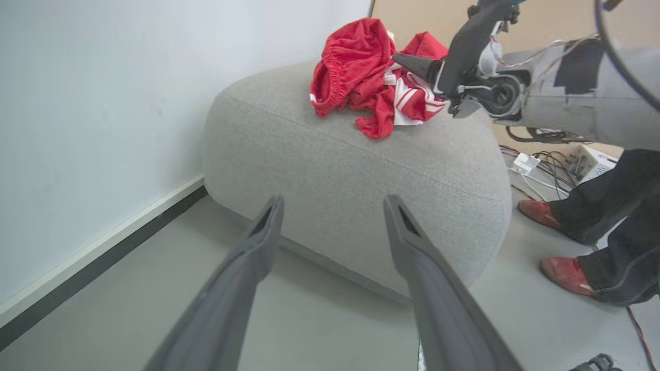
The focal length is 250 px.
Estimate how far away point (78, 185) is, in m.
0.355
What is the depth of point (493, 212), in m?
0.357
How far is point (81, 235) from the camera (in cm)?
38.8
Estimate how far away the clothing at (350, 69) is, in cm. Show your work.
True span ≈ 18.4 cm
Edge pixels: (327, 39), (393, 125)
Span in pixels = √((393 - 327)² + (125 - 39)²) = 108 px
Depth = focal length × true span / span in pixels = 250 × 18.4 / 108 = 42.6 cm
